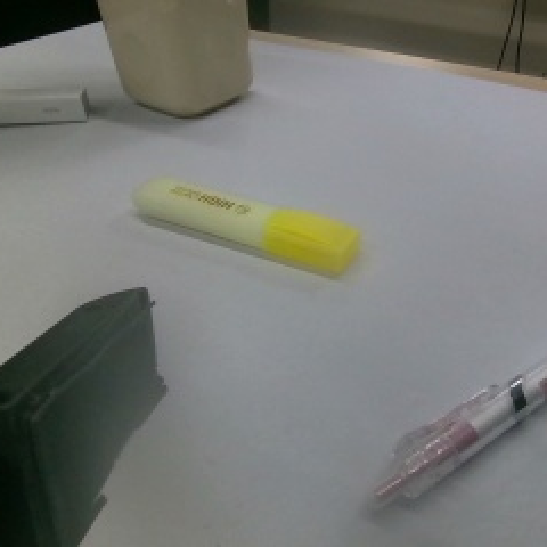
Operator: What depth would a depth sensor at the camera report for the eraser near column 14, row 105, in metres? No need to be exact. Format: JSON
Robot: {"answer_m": 0.34}
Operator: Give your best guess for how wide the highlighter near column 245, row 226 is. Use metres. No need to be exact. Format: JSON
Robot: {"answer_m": 0.02}
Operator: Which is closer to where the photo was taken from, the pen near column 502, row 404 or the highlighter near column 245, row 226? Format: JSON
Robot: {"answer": "pen"}
